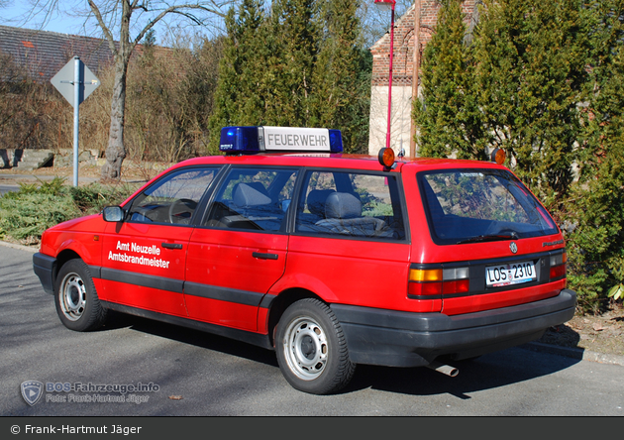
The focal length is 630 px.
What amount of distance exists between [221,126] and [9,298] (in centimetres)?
1331

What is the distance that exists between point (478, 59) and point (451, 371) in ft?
13.8

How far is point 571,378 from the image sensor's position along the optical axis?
4957mm

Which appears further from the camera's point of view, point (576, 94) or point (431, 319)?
point (576, 94)

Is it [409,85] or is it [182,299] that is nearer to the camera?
[182,299]

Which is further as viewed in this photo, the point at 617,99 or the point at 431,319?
the point at 617,99

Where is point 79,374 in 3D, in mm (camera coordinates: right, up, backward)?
(-1778, -1179, -4797)

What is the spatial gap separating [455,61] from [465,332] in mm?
4371

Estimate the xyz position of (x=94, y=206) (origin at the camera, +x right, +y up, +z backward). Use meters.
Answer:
(-4.07, 0.25, -11.73)

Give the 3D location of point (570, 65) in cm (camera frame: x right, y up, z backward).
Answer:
(269, 161, -654)

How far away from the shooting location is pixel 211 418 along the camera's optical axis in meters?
4.00

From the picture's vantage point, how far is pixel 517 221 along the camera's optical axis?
4586 mm

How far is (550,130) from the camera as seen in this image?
21.8 feet

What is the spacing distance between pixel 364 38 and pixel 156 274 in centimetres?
3753

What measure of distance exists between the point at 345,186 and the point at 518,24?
138 inches

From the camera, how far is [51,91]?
105 feet

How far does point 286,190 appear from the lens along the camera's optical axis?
15.7 feet

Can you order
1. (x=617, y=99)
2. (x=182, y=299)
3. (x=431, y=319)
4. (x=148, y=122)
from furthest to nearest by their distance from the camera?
(x=148, y=122)
(x=617, y=99)
(x=182, y=299)
(x=431, y=319)

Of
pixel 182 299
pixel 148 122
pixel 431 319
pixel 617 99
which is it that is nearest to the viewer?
pixel 431 319

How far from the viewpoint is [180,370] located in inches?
196

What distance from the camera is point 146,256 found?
5379 millimetres

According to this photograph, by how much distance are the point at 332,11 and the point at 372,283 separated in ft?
112

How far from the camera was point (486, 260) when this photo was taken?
4.09 m
